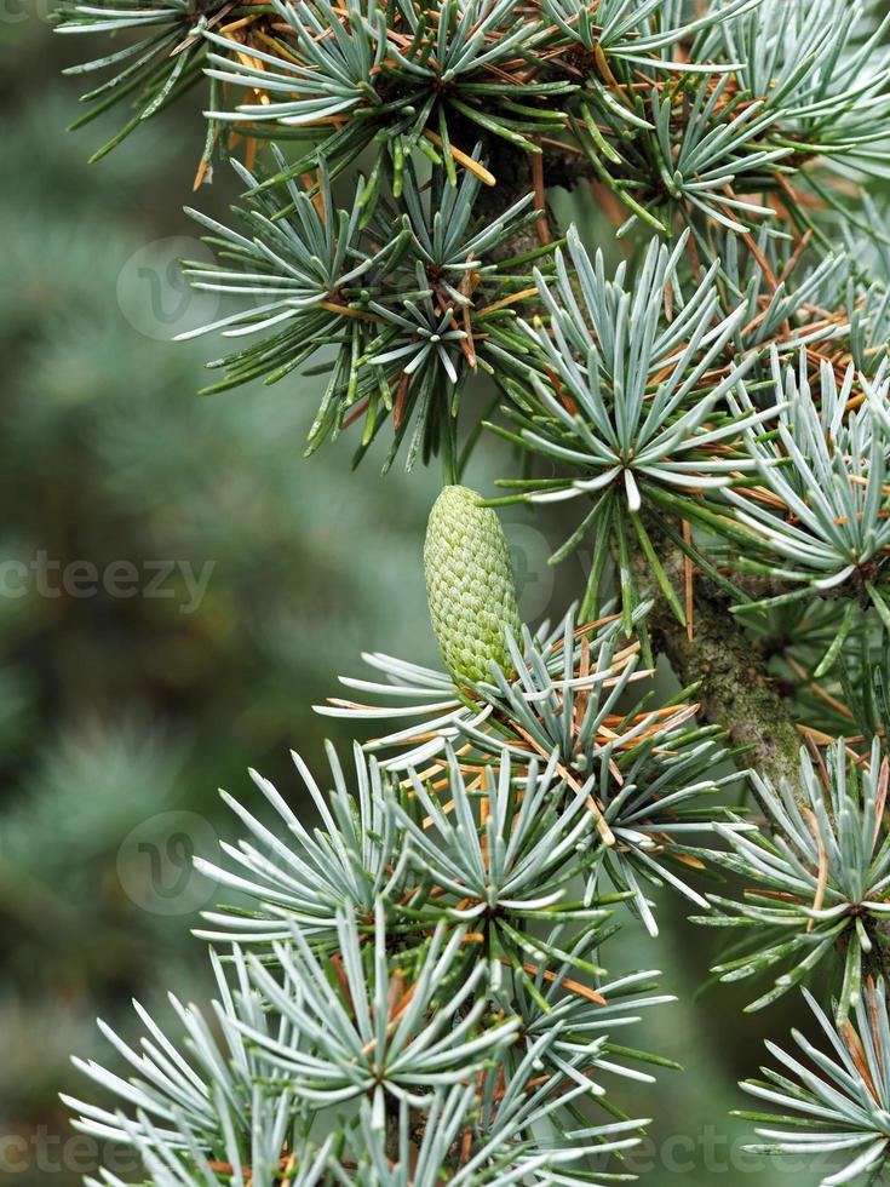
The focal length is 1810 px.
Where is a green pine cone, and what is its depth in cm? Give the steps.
Position in the image: (470, 585)
Edge pixels: (455, 486), (480, 680)
Span in pixels = √((480 − 455)² + (680 − 486)²) = 196 px
Real span ≈ 3.8 cm
Depth = focal length × real span ÷ span in pixels = 1810 × 3.8 ÷ 196 = 35.1 cm
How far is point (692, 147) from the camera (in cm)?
37.9
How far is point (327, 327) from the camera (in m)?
0.378
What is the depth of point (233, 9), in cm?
38.4
